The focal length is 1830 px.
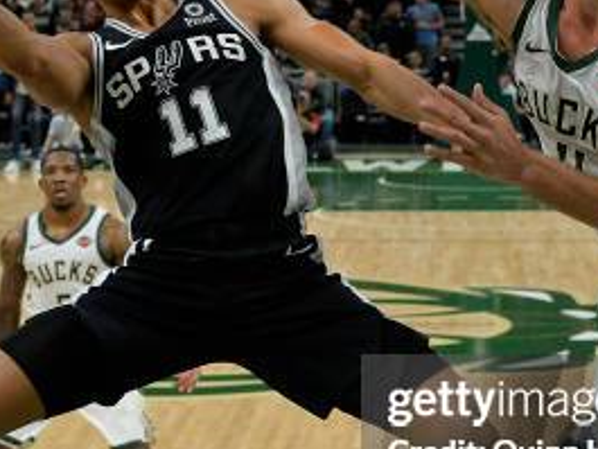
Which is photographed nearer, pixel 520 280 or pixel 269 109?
pixel 269 109

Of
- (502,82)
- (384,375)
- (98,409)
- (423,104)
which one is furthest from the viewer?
(502,82)

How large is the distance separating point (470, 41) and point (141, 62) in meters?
16.9

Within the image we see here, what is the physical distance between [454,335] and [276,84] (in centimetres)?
699

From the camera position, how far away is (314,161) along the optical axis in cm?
2371

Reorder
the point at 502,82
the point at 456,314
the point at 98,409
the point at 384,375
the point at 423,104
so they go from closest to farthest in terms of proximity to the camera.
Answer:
1. the point at 423,104
2. the point at 384,375
3. the point at 98,409
4. the point at 456,314
5. the point at 502,82

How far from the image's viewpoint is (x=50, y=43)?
15.3ft

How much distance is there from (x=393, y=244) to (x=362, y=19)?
9320 mm

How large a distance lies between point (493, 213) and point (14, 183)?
19.3ft

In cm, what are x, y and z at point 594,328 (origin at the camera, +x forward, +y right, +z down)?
(1196, 192, 67)

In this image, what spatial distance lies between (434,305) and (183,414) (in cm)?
328

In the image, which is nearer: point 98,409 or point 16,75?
point 16,75

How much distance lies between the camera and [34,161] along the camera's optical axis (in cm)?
2360

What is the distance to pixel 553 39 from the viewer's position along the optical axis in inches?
165

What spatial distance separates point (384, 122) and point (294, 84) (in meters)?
2.34

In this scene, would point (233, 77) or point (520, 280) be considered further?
point (520, 280)

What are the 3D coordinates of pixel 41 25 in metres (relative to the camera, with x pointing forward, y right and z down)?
(24.04, -3.38, -2.61)

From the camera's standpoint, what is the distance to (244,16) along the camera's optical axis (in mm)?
4925

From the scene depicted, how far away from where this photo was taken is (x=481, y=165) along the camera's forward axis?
12.7ft

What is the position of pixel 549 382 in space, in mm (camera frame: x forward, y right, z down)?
(9781, 1330, 840)

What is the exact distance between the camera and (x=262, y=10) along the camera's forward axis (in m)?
4.92

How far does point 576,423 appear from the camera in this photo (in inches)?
169

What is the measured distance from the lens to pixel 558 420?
471 cm
